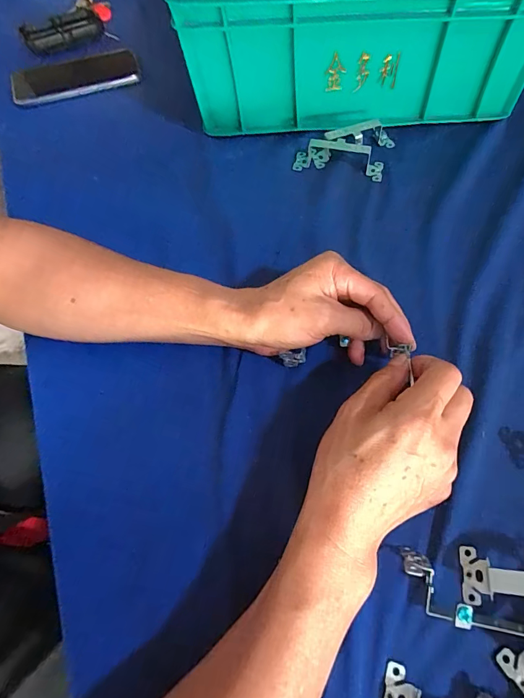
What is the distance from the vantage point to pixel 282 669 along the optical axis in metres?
0.211

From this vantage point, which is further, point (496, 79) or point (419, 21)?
point (496, 79)

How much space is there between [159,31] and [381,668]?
1.728 m

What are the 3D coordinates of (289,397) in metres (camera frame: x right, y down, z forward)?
(0.026, 0.038, 0.325)

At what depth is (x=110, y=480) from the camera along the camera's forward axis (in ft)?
1.061

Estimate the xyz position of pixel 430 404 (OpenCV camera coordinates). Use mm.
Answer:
(103, 32, 226)

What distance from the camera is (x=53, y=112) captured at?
0.539 metres

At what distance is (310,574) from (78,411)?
229 mm

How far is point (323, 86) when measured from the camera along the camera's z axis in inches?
16.49

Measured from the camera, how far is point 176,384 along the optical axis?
13.74 inches

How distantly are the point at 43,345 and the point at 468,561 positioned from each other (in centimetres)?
37.8

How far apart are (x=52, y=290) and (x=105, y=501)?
168 millimetres

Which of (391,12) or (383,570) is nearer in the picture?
(383,570)

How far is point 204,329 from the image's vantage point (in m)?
0.320

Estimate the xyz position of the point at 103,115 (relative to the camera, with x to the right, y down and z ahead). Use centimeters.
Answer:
(-21.0, -31.9, 53.7)

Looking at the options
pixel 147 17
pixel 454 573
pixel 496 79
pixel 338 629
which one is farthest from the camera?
pixel 147 17

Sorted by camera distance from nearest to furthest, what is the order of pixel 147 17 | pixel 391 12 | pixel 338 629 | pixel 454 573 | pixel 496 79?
pixel 338 629, pixel 454 573, pixel 391 12, pixel 496 79, pixel 147 17

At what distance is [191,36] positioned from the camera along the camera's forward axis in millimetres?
381

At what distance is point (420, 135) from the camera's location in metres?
0.443

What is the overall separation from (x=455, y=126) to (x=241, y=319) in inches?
15.65

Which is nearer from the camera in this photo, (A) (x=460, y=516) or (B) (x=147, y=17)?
(A) (x=460, y=516)

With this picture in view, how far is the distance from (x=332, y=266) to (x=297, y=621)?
21.6 cm

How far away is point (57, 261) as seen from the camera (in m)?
0.336
